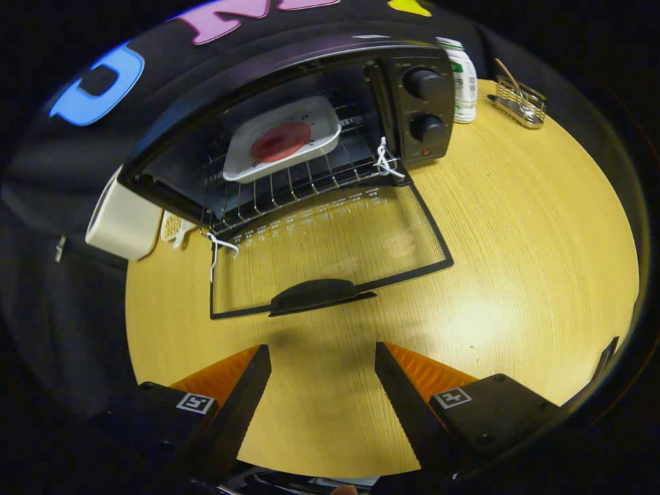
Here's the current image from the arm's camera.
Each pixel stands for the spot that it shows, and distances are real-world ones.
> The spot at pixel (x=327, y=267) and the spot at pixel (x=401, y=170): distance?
0.154 metres.
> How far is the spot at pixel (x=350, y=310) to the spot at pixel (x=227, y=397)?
0.179 metres.
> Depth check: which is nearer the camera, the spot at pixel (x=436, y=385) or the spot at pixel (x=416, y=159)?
The spot at pixel (x=436, y=385).
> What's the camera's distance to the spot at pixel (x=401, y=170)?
0.229 metres.
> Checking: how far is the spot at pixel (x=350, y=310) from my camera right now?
0.236 metres.
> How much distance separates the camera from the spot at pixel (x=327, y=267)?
0.259 metres.
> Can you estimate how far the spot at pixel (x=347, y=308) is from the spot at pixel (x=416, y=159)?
0.213 metres.
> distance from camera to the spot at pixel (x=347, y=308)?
0.237 metres.
